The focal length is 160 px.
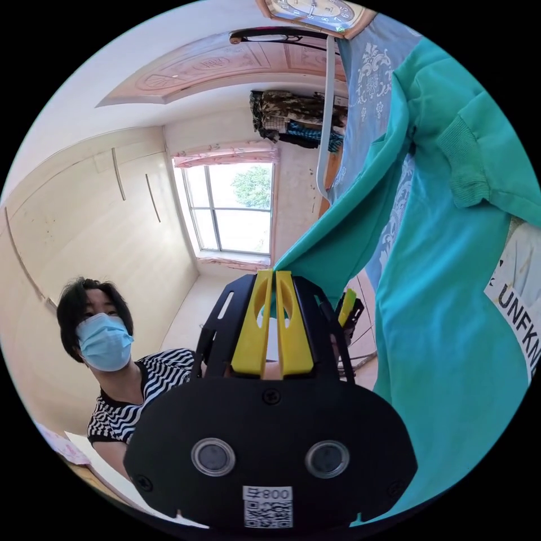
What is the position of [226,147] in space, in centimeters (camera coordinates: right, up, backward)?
(-72.4, 203.3, -195.7)

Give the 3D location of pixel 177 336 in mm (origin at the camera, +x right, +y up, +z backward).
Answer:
(-2090, -1334, -2962)

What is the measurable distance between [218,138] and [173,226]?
1955 mm

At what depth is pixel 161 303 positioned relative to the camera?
9.011ft

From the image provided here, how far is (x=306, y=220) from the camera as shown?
8.986 ft

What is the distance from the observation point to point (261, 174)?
2424mm

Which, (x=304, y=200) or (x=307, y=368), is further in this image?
(x=304, y=200)

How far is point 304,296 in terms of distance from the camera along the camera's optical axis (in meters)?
0.093

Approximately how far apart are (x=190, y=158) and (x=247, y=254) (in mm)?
2476

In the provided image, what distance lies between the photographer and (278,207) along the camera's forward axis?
267.3 centimetres

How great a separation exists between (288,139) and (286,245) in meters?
1.984

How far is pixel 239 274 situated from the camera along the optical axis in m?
3.862

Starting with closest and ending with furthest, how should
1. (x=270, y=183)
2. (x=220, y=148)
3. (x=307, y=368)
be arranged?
1. (x=307, y=368)
2. (x=220, y=148)
3. (x=270, y=183)

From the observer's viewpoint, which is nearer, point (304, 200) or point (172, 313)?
point (304, 200)

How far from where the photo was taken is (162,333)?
109.34 inches

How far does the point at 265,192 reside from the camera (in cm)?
267.0

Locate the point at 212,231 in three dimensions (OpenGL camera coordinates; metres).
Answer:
(-1.457, 1.070, -3.561)

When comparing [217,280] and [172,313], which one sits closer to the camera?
[172,313]

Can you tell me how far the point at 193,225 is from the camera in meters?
3.435

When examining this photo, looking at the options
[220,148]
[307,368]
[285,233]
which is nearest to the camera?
[307,368]

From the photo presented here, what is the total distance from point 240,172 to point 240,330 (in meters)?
3.083

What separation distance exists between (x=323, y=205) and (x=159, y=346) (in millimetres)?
4291

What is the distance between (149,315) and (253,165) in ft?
10.907
